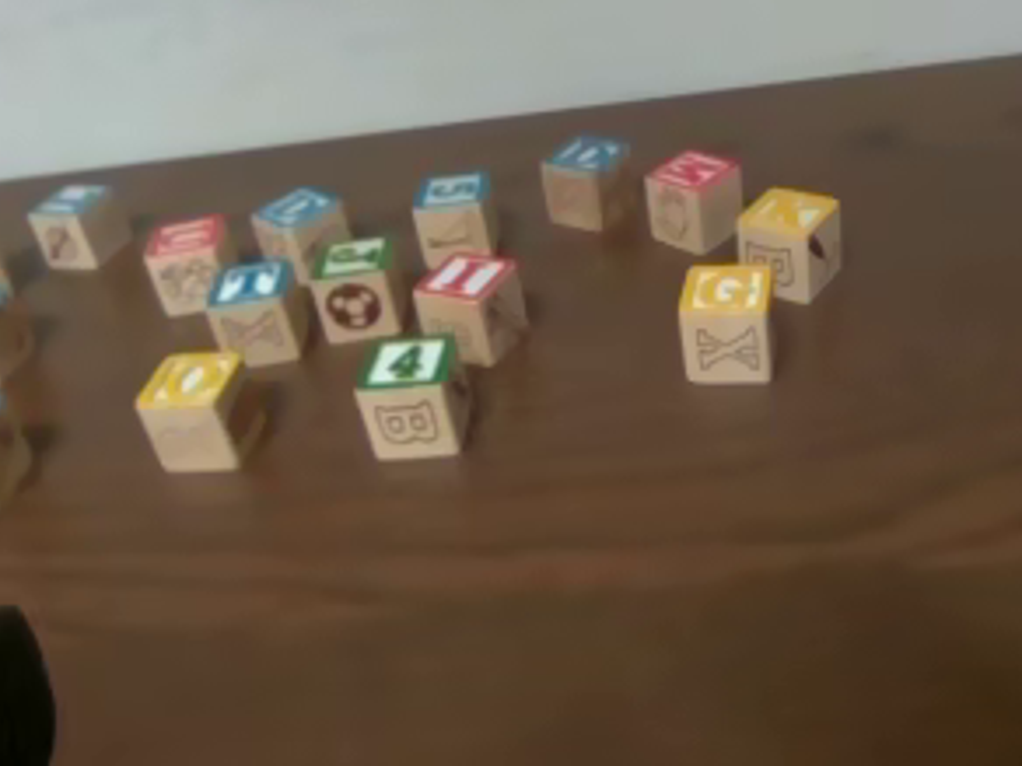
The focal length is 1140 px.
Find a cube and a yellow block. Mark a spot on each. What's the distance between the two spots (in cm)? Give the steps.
Cube: pixel (729, 288), depth ≈ 39.4 cm
Yellow block: pixel (194, 376), depth ≈ 39.5 cm
Difference in the image plane ≈ 18.9 cm
Depth difference = 39.5 - 39.4 = 0.1 cm
Straight-line distance = √(difference in the image plane² + depth difference²) = √(18.9² + 0.1²) = 18.9 cm
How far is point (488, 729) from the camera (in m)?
0.291
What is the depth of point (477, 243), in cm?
48.7
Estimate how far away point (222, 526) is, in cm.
37.2
